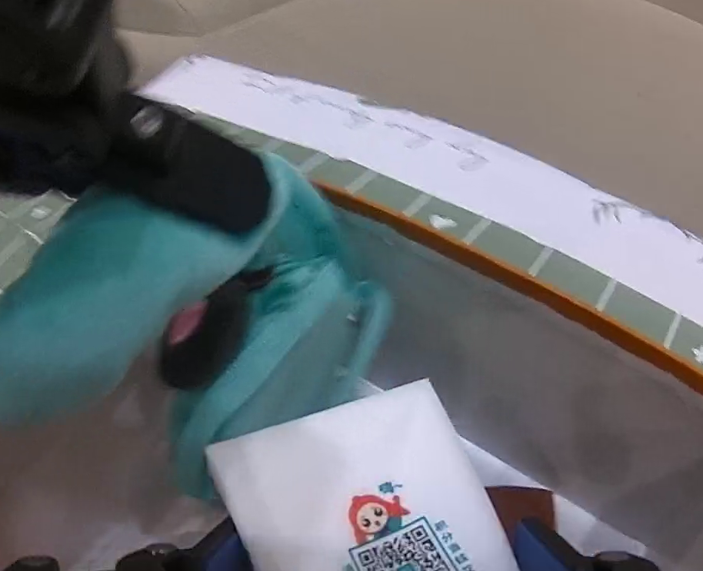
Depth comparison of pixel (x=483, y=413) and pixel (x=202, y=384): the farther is pixel (x=483, y=413).
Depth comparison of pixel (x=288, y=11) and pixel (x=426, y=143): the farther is pixel (x=288, y=11).
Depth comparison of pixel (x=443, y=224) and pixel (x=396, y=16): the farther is pixel (x=396, y=16).
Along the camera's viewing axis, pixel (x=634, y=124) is 0.480m out.
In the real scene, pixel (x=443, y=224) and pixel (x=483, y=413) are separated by 0.164m, point to point.
